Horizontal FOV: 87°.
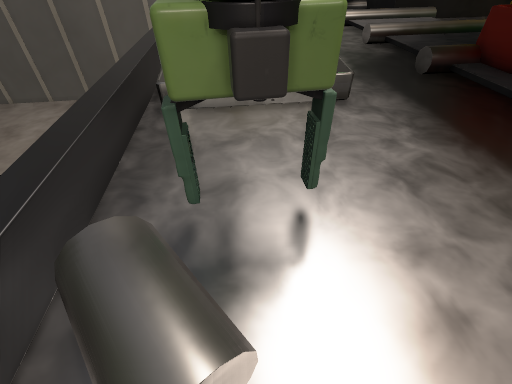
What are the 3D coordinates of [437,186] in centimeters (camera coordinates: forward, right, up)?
(30.7, 20.5, 0.6)

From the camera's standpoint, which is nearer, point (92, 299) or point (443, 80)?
point (92, 299)

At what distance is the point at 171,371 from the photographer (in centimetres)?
11.0

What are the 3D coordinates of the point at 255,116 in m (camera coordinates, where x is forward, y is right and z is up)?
(0.454, -0.001, 0.126)

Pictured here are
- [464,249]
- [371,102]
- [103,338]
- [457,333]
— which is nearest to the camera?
[103,338]

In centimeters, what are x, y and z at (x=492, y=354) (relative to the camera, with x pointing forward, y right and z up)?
(17.6, 15.3, -10.5)

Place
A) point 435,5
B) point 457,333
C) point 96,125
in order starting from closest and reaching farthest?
point 457,333 → point 96,125 → point 435,5

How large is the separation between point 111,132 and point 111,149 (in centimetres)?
2.2

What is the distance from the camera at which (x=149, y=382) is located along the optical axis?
11.0 cm

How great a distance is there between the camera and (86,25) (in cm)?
237.2

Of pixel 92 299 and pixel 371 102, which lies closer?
pixel 92 299

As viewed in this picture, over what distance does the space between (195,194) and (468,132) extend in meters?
0.41

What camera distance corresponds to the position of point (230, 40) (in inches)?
5.46

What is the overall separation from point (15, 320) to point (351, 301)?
228 mm

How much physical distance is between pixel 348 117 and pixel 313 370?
0.38m

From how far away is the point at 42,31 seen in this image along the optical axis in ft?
7.76

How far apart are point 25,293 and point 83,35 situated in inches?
118.34

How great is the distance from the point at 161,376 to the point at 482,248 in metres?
0.27

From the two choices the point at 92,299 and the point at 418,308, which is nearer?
the point at 92,299

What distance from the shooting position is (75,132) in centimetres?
27.1

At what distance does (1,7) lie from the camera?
2226 millimetres

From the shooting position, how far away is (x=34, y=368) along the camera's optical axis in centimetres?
17.4

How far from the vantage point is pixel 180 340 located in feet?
0.40
